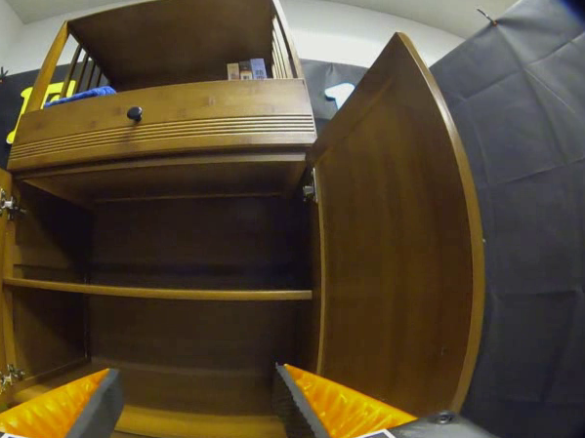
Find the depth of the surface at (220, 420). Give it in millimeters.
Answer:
502 mm
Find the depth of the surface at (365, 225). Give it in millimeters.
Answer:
316 mm
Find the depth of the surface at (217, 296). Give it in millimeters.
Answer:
425 mm
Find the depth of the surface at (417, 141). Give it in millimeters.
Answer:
219 mm
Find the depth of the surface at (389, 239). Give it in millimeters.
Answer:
268 mm
